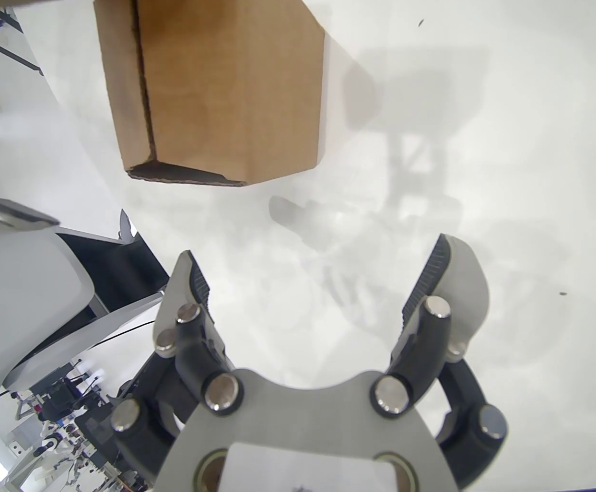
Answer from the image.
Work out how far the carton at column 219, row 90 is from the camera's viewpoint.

7.4 cm

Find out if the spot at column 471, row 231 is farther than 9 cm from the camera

Yep

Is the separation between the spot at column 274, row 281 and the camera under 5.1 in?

Nope

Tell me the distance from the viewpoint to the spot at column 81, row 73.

22.3 cm

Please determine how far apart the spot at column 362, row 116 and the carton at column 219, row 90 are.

9.2 cm

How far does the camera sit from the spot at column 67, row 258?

33.8 cm

